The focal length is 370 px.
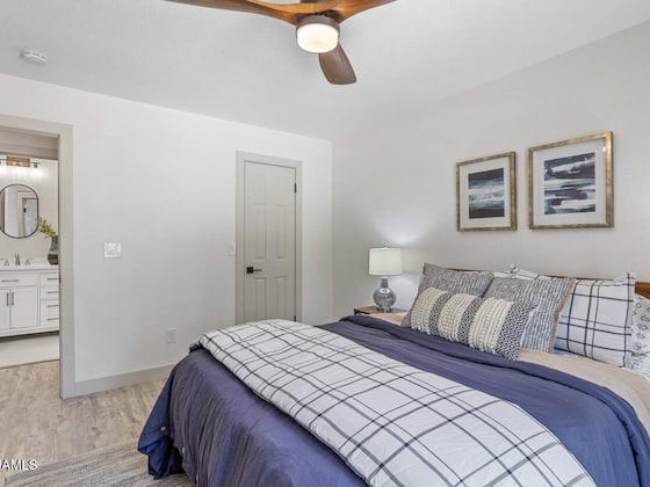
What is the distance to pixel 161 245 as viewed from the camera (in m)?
3.19

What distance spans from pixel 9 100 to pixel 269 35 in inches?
78.7

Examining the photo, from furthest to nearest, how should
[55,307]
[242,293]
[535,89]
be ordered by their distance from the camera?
1. [55,307]
2. [242,293]
3. [535,89]

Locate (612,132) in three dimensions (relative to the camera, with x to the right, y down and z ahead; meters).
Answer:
(1.65, -0.64, 2.14)

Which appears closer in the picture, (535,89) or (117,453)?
(117,453)

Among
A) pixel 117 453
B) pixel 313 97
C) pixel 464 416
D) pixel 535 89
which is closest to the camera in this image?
pixel 464 416

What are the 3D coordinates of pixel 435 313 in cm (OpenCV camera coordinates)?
(62, 39, 207)

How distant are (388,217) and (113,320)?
260 centimetres

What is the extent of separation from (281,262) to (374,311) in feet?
3.92

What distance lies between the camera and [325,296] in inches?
169

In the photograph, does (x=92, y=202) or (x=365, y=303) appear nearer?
(x=92, y=202)

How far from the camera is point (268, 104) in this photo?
10.3ft

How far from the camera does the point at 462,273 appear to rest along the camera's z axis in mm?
2359

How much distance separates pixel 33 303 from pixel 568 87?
580 cm

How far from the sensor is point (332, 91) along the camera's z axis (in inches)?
114

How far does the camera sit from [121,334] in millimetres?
3009

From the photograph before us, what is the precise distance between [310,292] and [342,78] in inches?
102

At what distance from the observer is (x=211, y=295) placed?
3.47 meters

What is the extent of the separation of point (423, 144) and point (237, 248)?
2005 millimetres

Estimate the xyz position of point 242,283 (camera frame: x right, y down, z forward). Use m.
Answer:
(-0.84, 0.40, 3.66)

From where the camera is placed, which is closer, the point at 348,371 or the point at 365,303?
the point at 348,371

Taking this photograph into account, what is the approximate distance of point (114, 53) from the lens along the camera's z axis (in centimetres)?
228

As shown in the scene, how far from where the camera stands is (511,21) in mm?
2001
